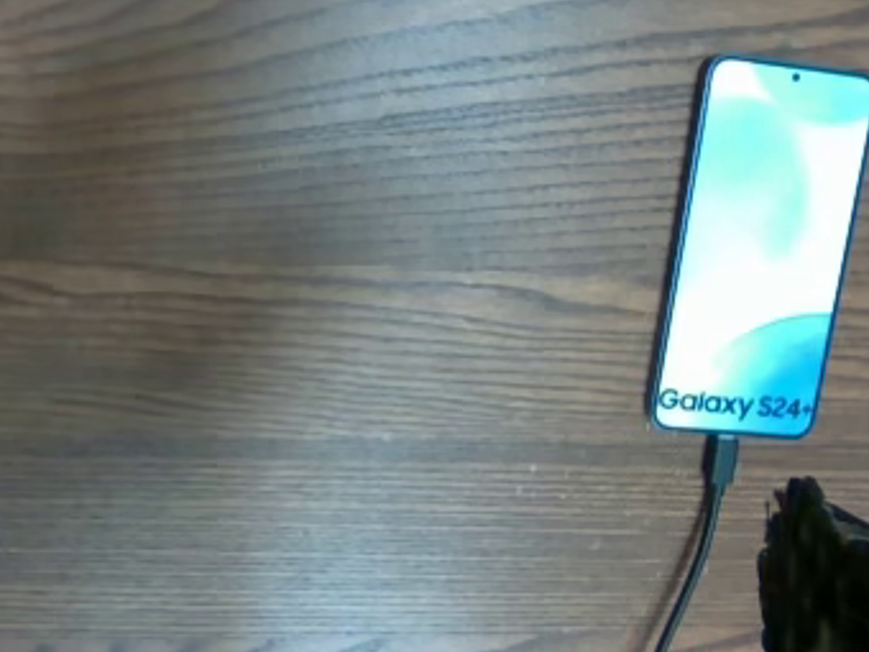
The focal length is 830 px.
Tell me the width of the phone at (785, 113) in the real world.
I'd say 7.5 cm.

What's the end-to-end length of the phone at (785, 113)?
Approximately 15.6 cm.

